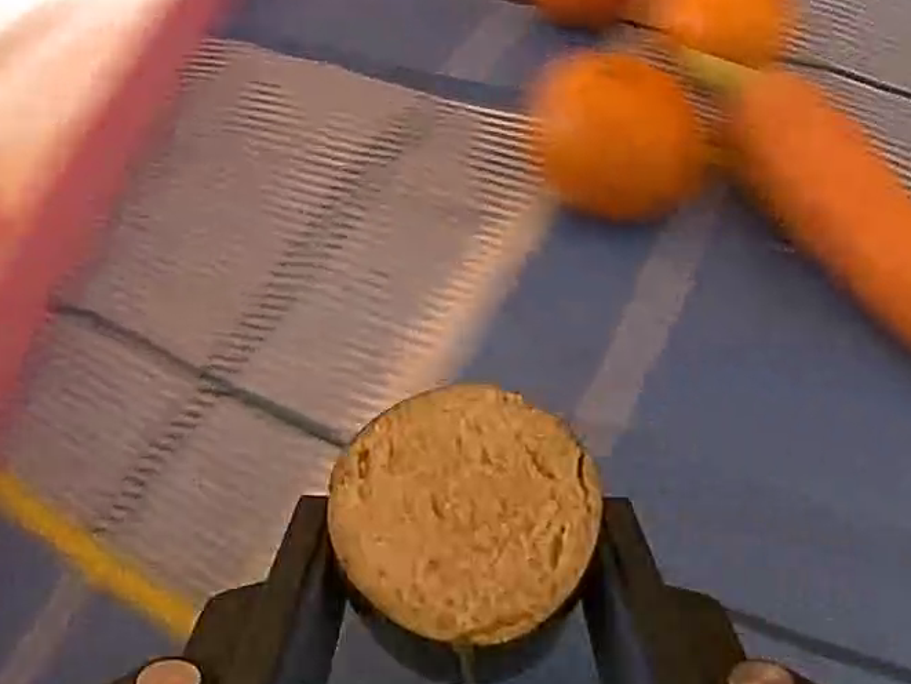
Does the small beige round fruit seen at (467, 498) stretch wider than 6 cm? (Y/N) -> N.
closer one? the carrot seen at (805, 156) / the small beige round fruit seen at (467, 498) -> The small beige round fruit is closer.
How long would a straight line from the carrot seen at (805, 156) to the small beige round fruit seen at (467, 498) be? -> Looks like 11.6 cm.
